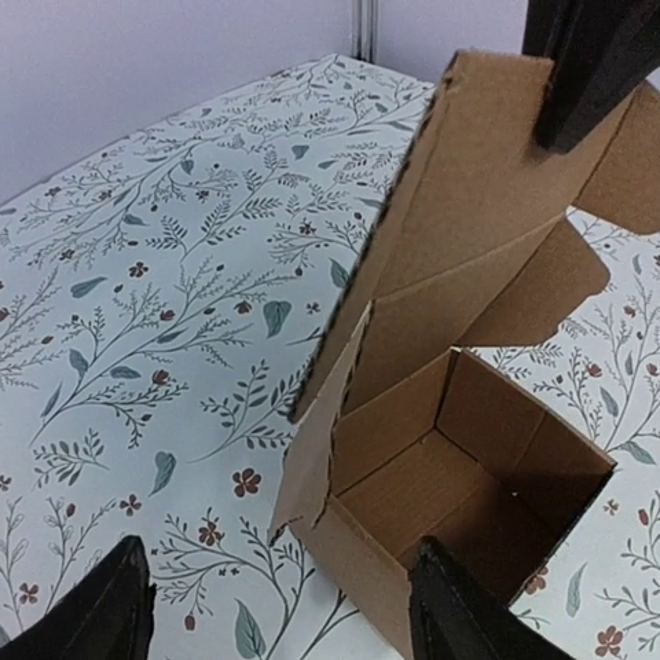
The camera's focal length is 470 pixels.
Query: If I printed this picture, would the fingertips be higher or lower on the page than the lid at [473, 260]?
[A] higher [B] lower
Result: [B]
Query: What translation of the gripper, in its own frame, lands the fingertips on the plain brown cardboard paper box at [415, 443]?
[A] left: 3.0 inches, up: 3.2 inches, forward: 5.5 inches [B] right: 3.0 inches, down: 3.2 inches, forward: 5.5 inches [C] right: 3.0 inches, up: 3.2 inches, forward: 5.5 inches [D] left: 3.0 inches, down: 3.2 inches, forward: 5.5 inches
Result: [B]
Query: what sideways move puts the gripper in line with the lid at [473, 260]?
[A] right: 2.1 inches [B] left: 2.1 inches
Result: [A]
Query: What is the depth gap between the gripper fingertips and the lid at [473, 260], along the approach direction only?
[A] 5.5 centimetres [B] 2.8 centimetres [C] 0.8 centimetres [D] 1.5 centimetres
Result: [A]
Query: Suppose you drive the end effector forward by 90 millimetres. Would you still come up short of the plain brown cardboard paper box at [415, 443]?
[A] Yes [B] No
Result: [A]
